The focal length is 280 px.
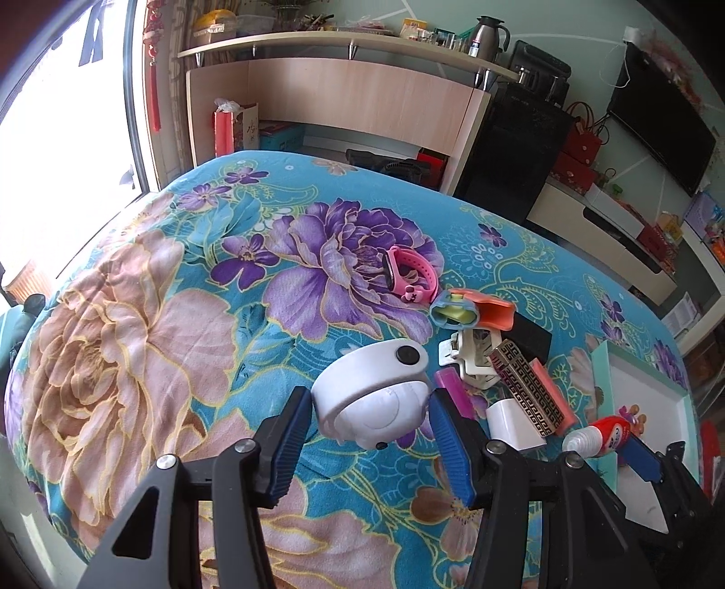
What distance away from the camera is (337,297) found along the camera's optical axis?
0.24 meters

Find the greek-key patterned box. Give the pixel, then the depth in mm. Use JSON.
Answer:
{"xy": [530, 390], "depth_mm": 170}

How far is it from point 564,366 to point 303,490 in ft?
0.89

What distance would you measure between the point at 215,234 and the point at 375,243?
17.5 centimetres

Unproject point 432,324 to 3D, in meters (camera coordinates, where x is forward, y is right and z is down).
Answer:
(0.241, 0.057, 0.004)

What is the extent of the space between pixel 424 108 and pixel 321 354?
1335 millimetres

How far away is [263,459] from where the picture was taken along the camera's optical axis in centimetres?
7.1

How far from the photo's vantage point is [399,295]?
256 millimetres

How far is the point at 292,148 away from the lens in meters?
1.37

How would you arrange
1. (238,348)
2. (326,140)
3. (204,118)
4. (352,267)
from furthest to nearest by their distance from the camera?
(326,140)
(204,118)
(352,267)
(238,348)

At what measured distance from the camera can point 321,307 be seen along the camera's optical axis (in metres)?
0.23

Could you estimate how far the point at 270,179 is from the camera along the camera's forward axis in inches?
13.66

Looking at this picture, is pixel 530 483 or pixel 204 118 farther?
pixel 204 118

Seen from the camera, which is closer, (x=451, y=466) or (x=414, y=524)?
(x=451, y=466)

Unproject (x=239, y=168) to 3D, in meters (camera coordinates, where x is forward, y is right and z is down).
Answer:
(0.354, -0.200, -0.235)

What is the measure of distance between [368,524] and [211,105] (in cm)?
152.6

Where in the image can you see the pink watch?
(408, 272)

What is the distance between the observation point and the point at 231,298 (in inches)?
8.59

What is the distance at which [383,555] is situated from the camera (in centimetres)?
12.4
